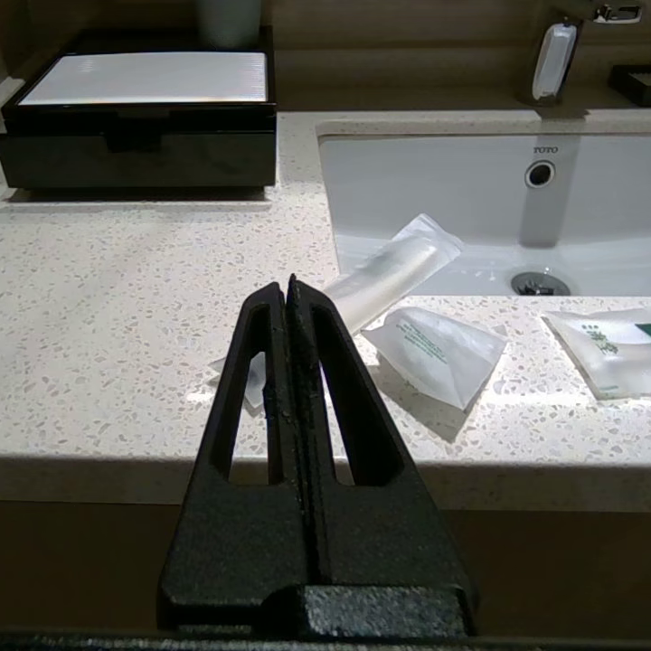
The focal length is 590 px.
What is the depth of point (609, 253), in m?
0.64
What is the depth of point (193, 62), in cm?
52.9
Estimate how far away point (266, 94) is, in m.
0.46
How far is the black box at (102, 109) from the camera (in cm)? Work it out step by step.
True size ~ 20.7 cm
Edge pixels: (1, 111), (274, 108)
Size in the image = sqrt((274 - 1)**2 + (111 - 108)**2) = 273 px
Depth = focal length * true size / size in the image = 590 * 20.7 / 273 = 44.7 cm
